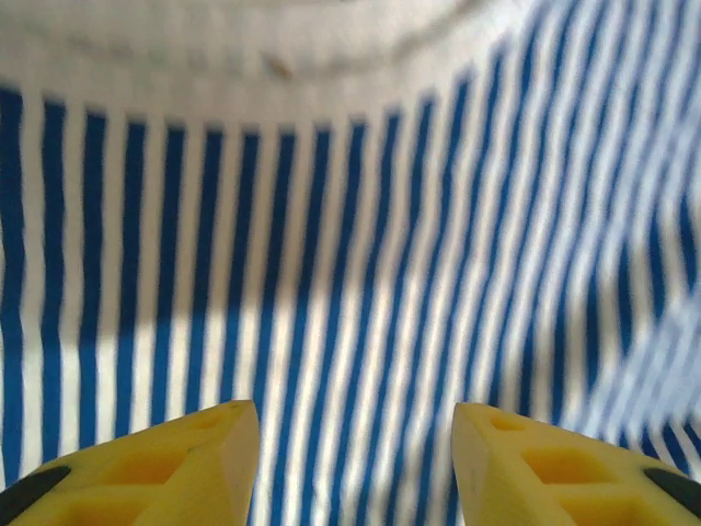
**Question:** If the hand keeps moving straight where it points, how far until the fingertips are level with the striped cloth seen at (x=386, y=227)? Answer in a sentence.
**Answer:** The approach-axis offset between the TCP and the striped cloth seen at (x=386, y=227) is 5.2 cm.

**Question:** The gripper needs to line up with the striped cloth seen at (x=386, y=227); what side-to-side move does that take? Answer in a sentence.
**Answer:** The off-center distance of the striped cloth seen at (x=386, y=227) from the gripper centerline is 0.9 cm to the right.

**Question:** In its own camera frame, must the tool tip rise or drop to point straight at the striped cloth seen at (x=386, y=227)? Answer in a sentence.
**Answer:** Per the wrist feed, pointing the jaws at the striped cloth seen at (x=386, y=227) needs a move up.

